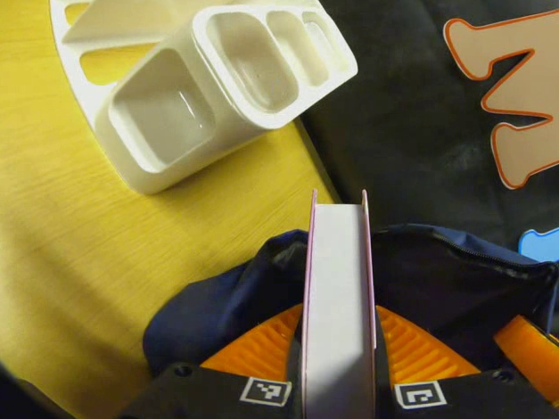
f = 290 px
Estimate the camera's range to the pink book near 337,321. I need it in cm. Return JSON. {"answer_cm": 11.3}
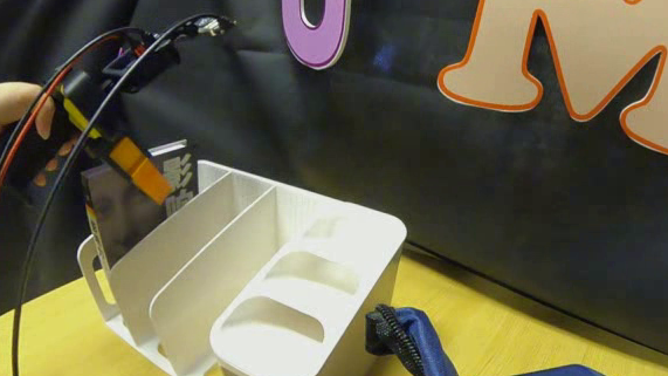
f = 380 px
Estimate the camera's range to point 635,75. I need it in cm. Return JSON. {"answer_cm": 29.0}
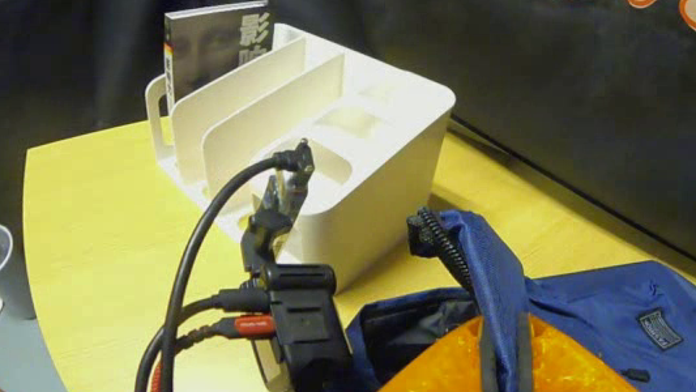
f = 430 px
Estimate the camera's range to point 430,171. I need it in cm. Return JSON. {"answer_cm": 48.2}
